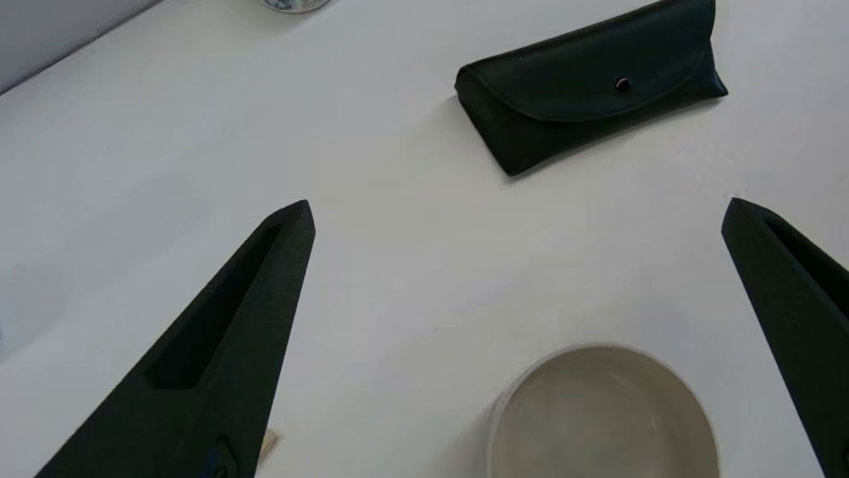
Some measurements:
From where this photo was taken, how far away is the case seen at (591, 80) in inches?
12.9 inches

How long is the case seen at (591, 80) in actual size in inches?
6.3 inches

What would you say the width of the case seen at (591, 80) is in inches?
2.6 inches

